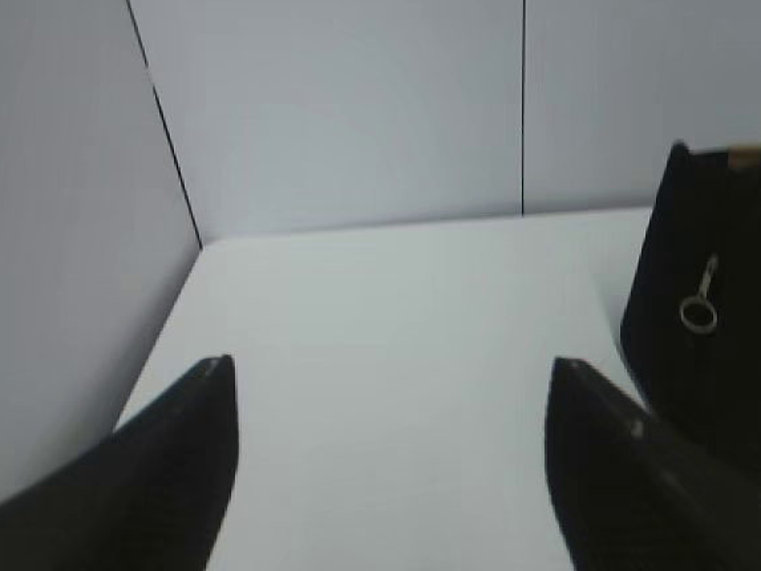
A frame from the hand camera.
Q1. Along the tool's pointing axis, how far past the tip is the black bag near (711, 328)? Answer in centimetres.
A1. 26.2 centimetres.

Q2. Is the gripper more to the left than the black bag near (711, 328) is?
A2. Yes.

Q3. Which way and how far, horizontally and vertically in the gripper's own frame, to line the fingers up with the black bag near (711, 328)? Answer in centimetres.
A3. Right: 20.3 centimetres, down: 12.8 centimetres.

